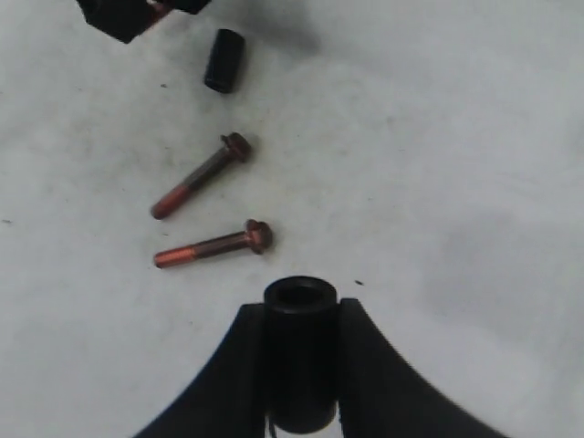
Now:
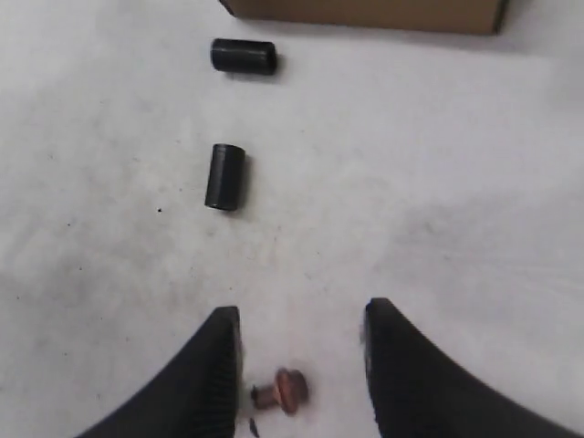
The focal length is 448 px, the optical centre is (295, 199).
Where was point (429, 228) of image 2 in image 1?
[391, 122]
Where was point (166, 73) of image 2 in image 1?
out of view
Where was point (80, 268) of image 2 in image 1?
[86, 128]
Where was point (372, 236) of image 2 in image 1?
[344, 125]
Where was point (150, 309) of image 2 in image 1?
[145, 168]
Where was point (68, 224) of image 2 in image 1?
[79, 89]
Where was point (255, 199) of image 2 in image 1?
[248, 84]
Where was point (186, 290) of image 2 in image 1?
[179, 155]
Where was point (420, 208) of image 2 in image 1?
[386, 105]
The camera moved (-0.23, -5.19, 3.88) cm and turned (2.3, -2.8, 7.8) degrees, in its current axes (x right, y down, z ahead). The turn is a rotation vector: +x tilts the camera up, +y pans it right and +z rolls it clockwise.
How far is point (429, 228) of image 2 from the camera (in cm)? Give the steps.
Match in image 1: (391, 122)
Lens distortion: small
Without the rotation = (391, 122) rotated by (-2.3, 2.8, -7.8) degrees = (403, 126)
Parallax in y = 126 - 228 = -102 px
Pixels from centre = 126 - 199 = -73 px
Depth = (focal length * move down - pixels from centre * move ahead) / parallax = (448 * (-5.19) - (-73) * 3.88) / (-102) = (-2325.12 - (-283.24)) / (-102) = -2041.88 / (-102) = 20.0 cm
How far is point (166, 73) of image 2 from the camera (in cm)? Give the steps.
Match in image 1: out of view, so can't triangulate
Depth by eye ~ 24.3 cm
